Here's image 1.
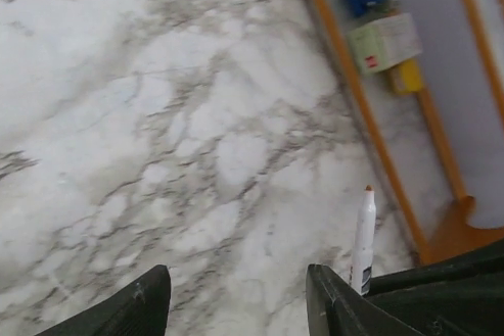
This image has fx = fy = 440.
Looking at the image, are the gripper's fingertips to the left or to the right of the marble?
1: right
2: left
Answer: 1
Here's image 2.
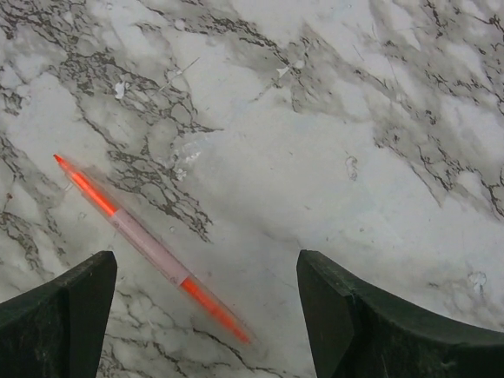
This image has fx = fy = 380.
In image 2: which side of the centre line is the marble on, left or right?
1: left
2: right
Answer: 2
